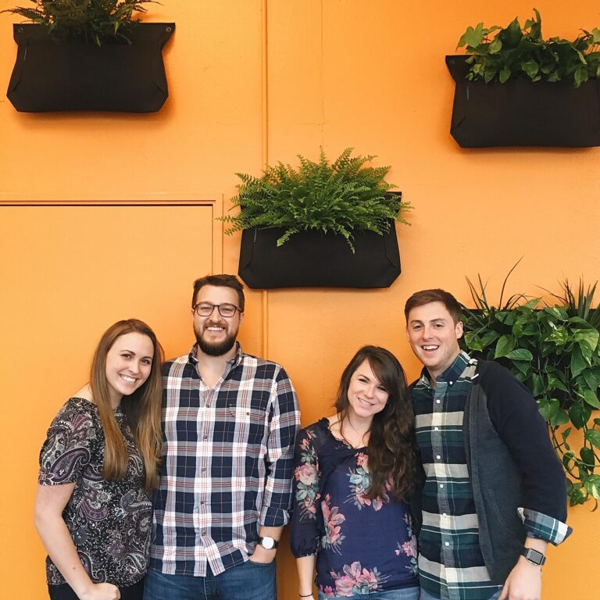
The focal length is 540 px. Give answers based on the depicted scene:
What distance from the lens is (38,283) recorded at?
2.58 meters

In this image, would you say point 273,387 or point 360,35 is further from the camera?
point 360,35

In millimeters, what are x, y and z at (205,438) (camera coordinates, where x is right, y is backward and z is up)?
(-357, -2057, -525)

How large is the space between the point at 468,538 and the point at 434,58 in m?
2.15

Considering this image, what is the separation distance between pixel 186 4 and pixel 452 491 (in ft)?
8.19

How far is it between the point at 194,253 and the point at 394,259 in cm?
94

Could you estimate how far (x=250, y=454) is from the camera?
207 cm

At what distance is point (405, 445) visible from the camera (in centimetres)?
194

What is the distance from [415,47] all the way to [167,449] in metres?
2.18

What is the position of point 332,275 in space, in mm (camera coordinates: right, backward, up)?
(147, -2463, 112)

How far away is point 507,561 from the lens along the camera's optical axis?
1.70 m

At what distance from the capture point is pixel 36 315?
256 cm

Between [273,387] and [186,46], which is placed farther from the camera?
[186,46]

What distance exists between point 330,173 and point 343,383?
0.94m

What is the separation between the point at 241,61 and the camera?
266 cm

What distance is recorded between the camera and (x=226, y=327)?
214 centimetres

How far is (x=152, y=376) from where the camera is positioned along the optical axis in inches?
80.4

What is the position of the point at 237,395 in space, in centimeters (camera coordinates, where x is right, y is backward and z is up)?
(-24, -213, -38)

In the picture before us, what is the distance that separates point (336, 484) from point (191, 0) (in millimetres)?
2349

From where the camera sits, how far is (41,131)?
264cm
